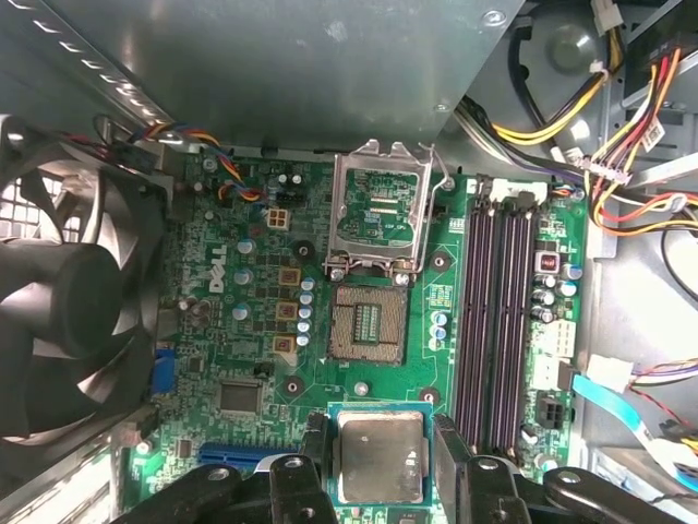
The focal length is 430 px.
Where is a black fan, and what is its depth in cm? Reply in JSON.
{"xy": [79, 300], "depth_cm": 13.0}
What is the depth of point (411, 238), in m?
0.24
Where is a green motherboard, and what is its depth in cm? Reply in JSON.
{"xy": [260, 360], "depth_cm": 23.5}
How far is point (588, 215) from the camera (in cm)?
23.9
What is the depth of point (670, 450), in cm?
18.7
